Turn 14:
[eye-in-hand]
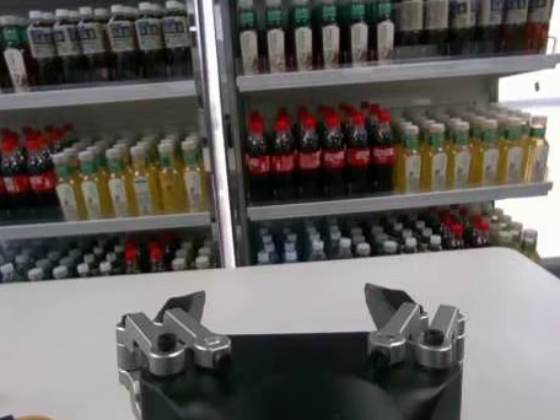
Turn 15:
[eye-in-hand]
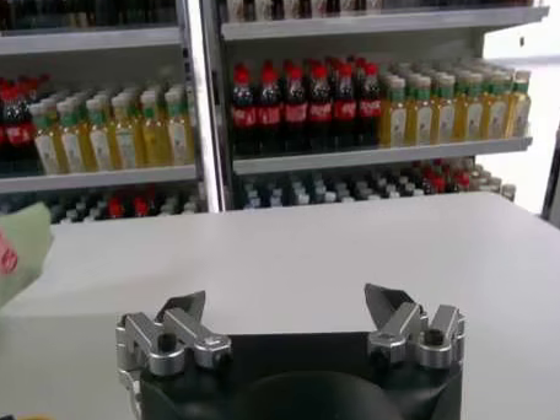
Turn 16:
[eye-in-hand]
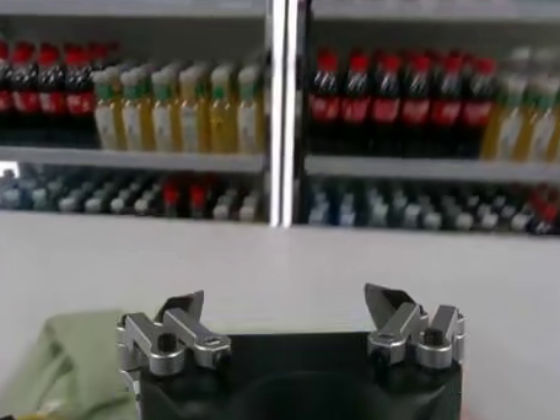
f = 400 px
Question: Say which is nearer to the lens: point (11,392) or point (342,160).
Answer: point (11,392)

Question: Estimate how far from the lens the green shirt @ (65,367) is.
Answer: about 29.2cm

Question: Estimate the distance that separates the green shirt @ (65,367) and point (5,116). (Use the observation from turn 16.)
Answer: about 99.6cm

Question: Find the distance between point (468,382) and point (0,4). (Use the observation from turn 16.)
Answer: about 119.1cm

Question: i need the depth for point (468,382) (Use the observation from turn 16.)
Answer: about 28.5cm

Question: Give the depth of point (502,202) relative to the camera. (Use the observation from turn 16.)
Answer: about 112.8cm

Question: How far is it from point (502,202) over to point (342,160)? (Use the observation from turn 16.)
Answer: about 50.6cm

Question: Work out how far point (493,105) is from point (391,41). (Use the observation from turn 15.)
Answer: about 44.5cm

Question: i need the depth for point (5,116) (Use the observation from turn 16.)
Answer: about 103.3cm

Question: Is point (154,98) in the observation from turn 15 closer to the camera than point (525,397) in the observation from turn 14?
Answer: no

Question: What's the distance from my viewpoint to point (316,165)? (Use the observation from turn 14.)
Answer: about 115.0cm

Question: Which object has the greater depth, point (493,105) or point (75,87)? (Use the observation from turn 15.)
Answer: point (75,87)

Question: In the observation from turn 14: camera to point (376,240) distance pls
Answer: about 126.8cm

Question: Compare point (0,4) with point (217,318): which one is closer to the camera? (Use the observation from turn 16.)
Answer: point (217,318)

